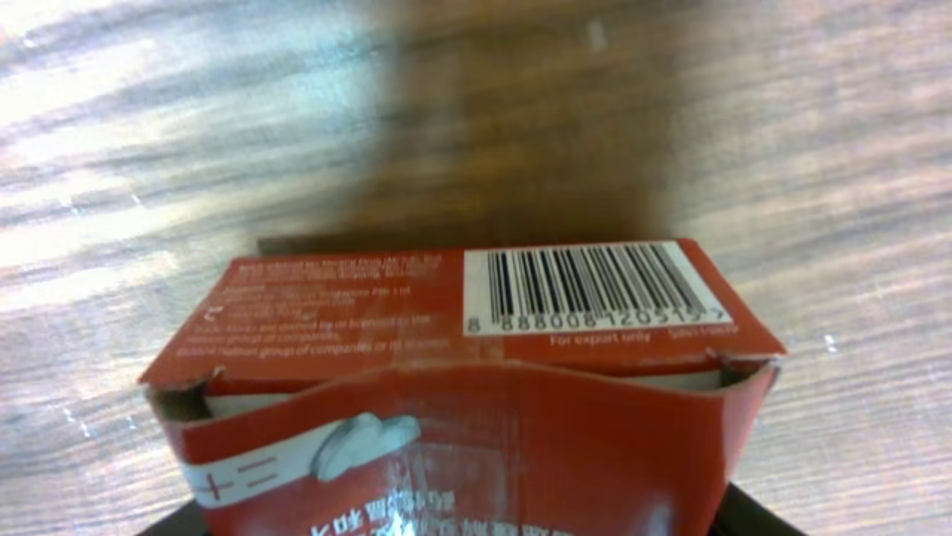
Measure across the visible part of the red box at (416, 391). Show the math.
True size ~ 6.7 cm
Opposite edges: (149, 396), (769, 385)
Size in pixels = sqrt((769 - 149)**2 + (396 - 385)**2) = 620 px
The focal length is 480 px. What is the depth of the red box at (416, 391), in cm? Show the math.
Depth = focal length * true size / size in pixels = 480 * 6.7 / 620 = 5.2 cm
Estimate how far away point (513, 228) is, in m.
0.080
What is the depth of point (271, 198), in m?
0.077
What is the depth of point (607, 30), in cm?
6.6
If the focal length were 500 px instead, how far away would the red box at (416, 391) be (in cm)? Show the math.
Depth = focal length * true size / size in pixels = 500 * 6.7 / 620 = 5.4 cm
